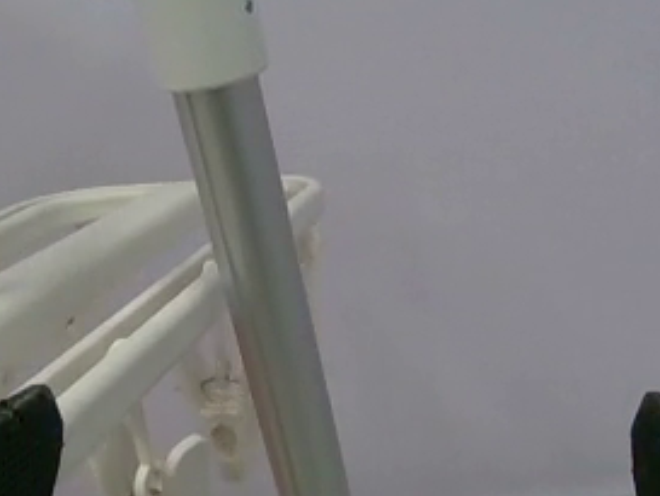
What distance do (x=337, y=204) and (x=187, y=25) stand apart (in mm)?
455

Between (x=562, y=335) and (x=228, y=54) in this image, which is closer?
(x=228, y=54)

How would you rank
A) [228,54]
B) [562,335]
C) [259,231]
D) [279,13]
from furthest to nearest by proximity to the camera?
[562,335] > [279,13] > [259,231] > [228,54]

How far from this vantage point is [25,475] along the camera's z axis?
13.5 centimetres

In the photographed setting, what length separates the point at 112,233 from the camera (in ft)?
0.969

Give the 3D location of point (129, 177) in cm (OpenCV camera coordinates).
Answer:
(-13.6, -4.7, 65.1)

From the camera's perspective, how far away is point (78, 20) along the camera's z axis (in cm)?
61.3

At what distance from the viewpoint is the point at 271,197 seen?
22.5 centimetres

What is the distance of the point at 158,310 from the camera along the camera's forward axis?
0.773 feet

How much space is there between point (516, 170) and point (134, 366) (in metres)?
0.463

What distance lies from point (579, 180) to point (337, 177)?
16.3 centimetres

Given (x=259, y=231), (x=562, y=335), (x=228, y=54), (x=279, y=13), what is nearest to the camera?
(x=228, y=54)

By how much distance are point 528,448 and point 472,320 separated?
0.400ft

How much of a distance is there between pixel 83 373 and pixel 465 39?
0.449m

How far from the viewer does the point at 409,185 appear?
2.108 ft

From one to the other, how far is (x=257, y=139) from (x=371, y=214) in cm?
43.6

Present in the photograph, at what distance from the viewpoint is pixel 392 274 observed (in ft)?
2.194

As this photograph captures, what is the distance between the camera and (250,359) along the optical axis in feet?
0.797

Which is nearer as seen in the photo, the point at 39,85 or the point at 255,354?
the point at 255,354

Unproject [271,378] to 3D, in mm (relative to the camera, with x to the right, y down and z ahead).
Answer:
(-15, 34, 243)

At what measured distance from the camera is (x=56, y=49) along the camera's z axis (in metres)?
0.620

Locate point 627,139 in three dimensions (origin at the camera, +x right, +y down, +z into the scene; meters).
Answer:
(0.197, -0.072, 0.625)

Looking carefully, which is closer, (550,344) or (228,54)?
(228,54)
